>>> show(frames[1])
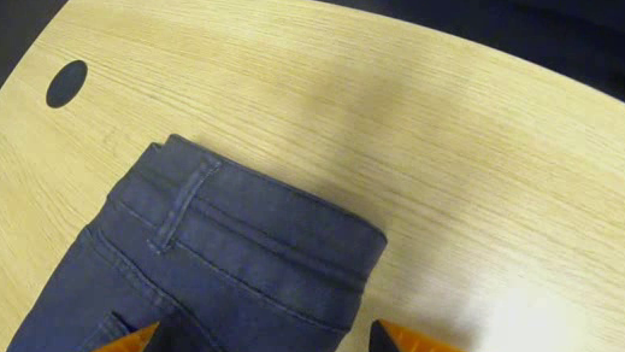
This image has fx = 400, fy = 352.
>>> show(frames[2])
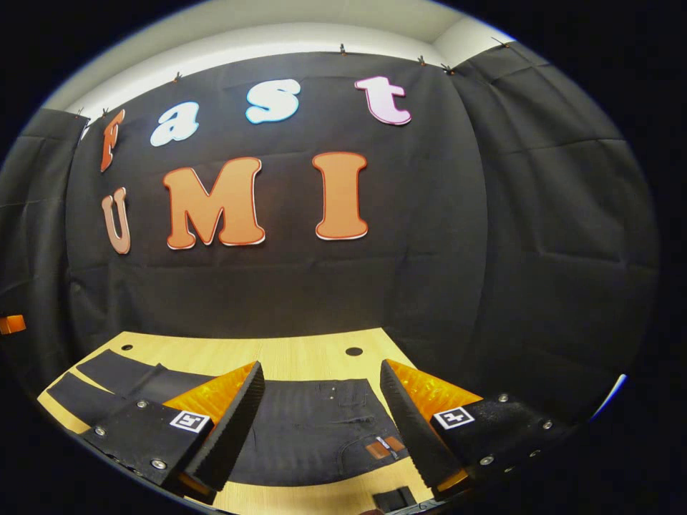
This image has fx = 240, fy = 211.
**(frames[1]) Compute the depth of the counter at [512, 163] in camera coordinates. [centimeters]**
18.2 cm

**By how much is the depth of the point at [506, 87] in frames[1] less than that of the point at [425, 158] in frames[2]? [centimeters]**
51.7 cm

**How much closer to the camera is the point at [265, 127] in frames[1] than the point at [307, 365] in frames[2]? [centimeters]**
36.8 cm

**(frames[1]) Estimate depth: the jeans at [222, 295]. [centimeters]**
18.1 cm

